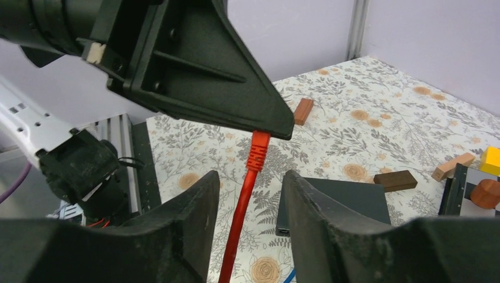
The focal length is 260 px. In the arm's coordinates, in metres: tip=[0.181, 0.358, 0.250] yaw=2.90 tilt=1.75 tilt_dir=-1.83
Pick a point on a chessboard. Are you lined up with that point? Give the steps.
Chessboard: at (457, 204)
Where the gripper would land if it went straight down: (251, 175)
Error right in the picture: about 0.267 m
Error up in the picture: about 0.114 m, after correcting for the viewing angle (in raw pixels, the point is below the landing spot)
Picture right, in the arm's axes = (cos(yaw), sin(yaw)) = (cos(2.90), sin(2.90)) = (-0.971, 0.239)
Picture up, in the arm's axes = (-sin(yaw), cos(yaw)) = (-0.239, -0.971)
Move = error right * picture right + error up * picture up = 0.267 * (-0.971, 0.239) + 0.114 * (-0.239, -0.971) = (-0.287, -0.047) m
Target = tip + move = (0.181, 0.358) + (-0.287, -0.047) = (-0.106, 0.311) m
Distance to move = sqrt((-0.287)^2 + (-0.047)^2) = 0.291 m
Lined up (within 0.02 m)? 0.291 >= 0.02, so no
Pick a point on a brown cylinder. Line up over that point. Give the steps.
Brown cylinder: at (484, 194)
Where the gripper would land if it went straight down: (251, 175)
Error right in the picture: about 0.292 m
Error up in the picture: about 0.112 m, after correcting for the viewing angle (in raw pixels, the point is below the landing spot)
Picture right, in the arm's axes = (cos(yaw), sin(yaw)) = (cos(2.90), sin(2.90)) = (-0.971, 0.239)
Picture up, in the arm's axes = (-sin(yaw), cos(yaw)) = (-0.239, -0.971)
Move = error right * picture right + error up * picture up = 0.292 * (-0.971, 0.239) + 0.112 * (-0.239, -0.971) = (-0.310, -0.039) m
Target = tip + move = (0.181, 0.358) + (-0.310, -0.039) = (-0.129, 0.319) m
Distance to move = sqrt((-0.310)^2 + (-0.039)^2) = 0.312 m
Lined up before moving (within 0.02 m)? 0.312 >= 0.02, so no
